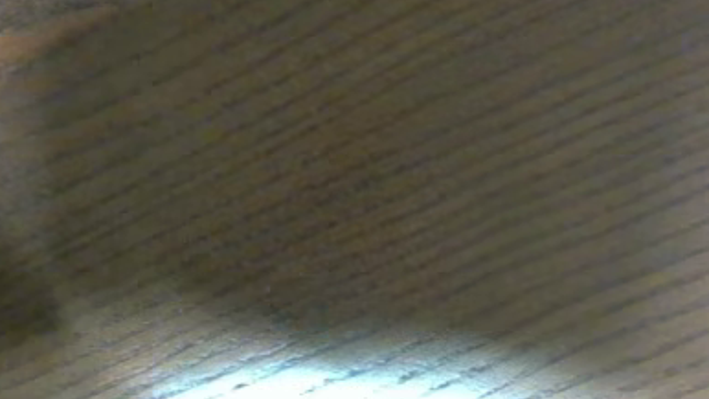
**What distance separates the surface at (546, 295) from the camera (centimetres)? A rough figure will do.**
12 centimetres

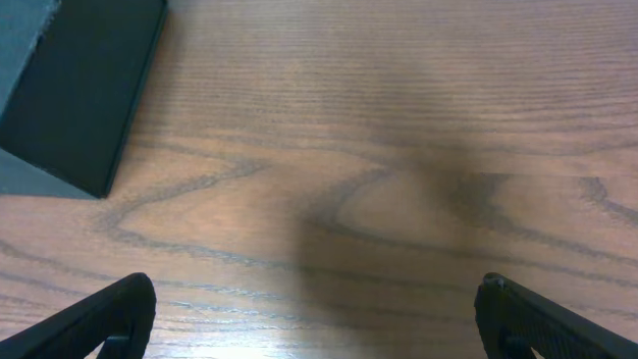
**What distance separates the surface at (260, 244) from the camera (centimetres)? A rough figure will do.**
20 centimetres

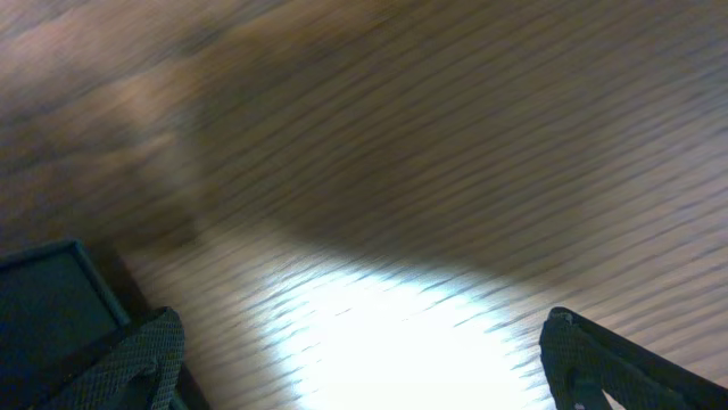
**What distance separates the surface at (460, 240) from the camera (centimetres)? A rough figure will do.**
12 centimetres

